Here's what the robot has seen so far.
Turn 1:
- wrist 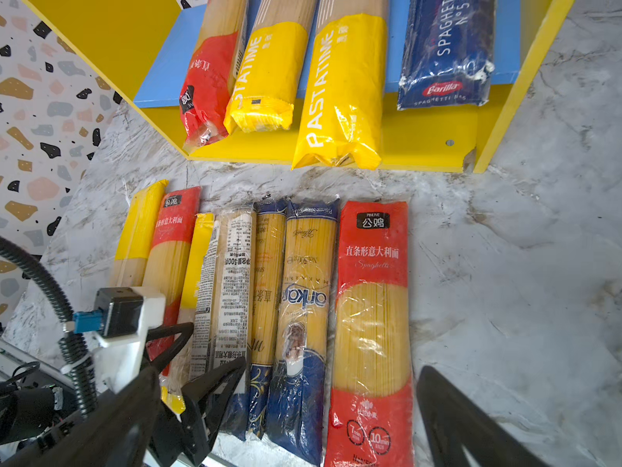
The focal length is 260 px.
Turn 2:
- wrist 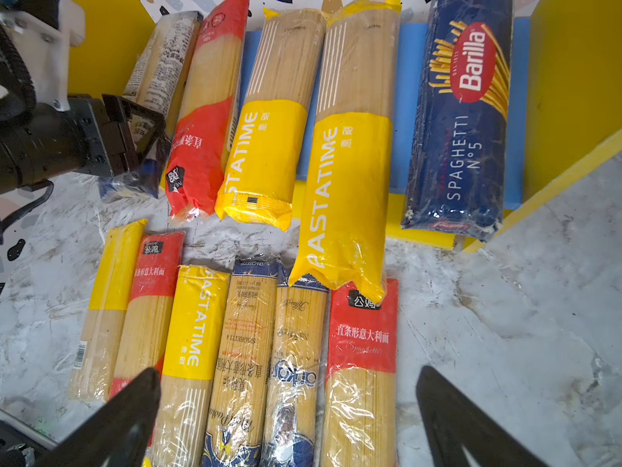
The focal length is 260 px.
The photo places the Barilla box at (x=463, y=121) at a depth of 0.216 m.
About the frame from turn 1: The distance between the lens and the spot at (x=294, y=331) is 0.315 m.
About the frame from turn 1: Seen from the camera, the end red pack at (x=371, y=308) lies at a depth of 0.304 m.
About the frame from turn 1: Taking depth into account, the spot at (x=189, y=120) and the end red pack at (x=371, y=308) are 0.294 m apart.
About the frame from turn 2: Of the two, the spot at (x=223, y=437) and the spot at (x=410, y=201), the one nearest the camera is the spot at (x=410, y=201).
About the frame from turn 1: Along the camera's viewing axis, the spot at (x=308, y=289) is 0.330 m out.
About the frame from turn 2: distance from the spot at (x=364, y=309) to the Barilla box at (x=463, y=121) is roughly 0.218 m
